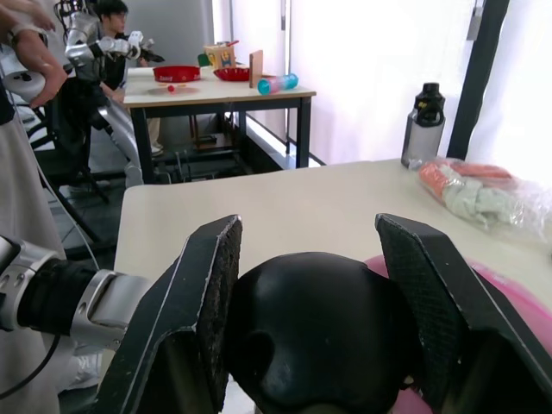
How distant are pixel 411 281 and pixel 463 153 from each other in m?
1.01

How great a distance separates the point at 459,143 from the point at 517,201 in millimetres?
435

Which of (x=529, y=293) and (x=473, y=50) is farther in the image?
(x=473, y=50)

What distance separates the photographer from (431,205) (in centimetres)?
67.3

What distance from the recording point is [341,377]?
0.204ft

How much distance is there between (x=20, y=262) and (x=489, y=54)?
1.02 meters

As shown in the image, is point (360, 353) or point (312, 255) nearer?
point (360, 353)

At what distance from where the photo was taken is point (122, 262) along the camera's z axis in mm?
521

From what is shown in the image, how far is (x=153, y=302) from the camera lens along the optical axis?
2.44 inches

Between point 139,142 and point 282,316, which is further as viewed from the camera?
point 139,142

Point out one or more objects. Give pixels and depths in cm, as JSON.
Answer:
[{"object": "black T-handle", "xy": [314, 332], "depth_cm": 6.7}]

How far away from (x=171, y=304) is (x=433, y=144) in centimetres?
83.7

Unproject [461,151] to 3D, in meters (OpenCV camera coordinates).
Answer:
(0.521, -0.149, 0.943)

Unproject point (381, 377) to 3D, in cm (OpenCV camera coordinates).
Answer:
(2.0, 3.3, 6.4)

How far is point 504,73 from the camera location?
0.82m

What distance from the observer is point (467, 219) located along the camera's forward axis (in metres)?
0.61

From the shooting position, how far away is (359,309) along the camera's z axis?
71mm

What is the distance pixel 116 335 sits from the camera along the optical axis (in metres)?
0.27
